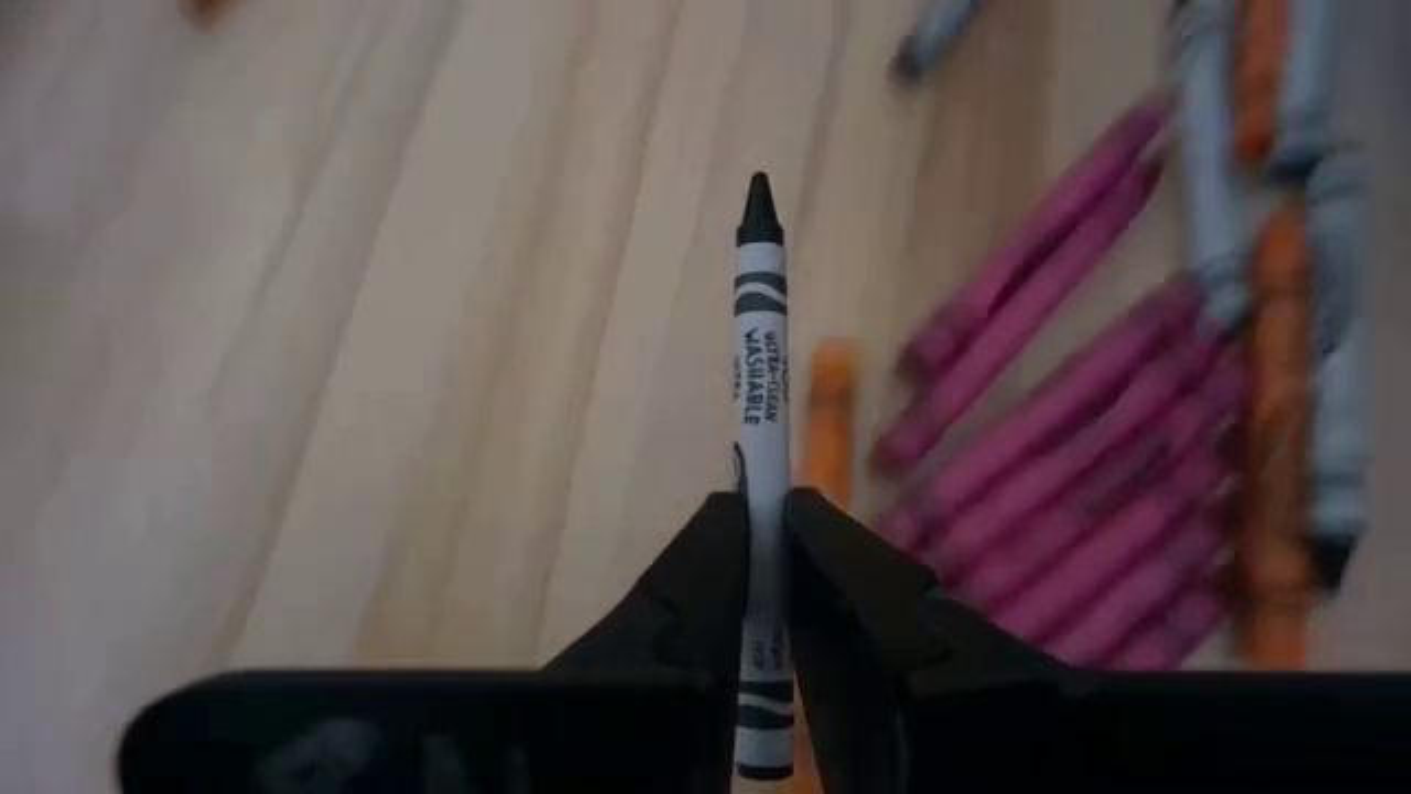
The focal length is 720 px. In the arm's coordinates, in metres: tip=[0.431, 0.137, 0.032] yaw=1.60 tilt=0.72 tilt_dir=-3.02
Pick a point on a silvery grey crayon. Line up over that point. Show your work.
Silvery grey crayon: at (1334, 184)
Going straight down, the gripper lands at: (775, 557)
Error right in the image ≈ 0.117 m
Error up in the image ≈ 0.073 m
Image right, in the arm's axes = (cos(yaw), sin(yaw)) = (cos(1.60), sin(1.60)) = (-0.029, 1.000)
Image up, in the arm's axes = (-sin(yaw), cos(yaw)) = (-1.000, -0.029)
Move = error right × image right + error up × image up = 0.117 × (-0.029, 1.000) + 0.073 × (-1.000, -0.029) = (-0.076, 0.115) m
Target = tip + move = (0.431, 0.137) + (-0.076, 0.115) = (0.355, 0.252) m
Length of the move = √((-0.076)² + 0.115²) = 0.138 m
Lined up before moving (within 0.02 m)? 0.138 ≥ 0.02, so no
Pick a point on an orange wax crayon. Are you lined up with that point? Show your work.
Orange wax crayon: at (1275, 563)
Going straight down, the gripper lands at: (775, 557)
Error right in the image ≈ 0.088 m
Error up in the image ≈ -0.004 m
Image right, in the arm's axes = (cos(yaw), sin(yaw)) = (cos(1.60), sin(1.60)) = (-0.029, 1.000)
Image up, in the arm's axes = (-sin(yaw), cos(yaw)) = (-1.000, -0.029)
Move = error right × image right + error up × image up = 0.088 × (-0.029, 1.000) + (-0.004) × (-1.000, -0.029) = (0.001, 0.088) m
Target = tip + move = (0.431, 0.137) + (0.001, 0.088) = (0.432, 0.225) m
Length of the move = √(0.001² + 0.088²) = 0.088 m
Lined up (within 0.02 m)? 0.088 ≥ 0.02, so no
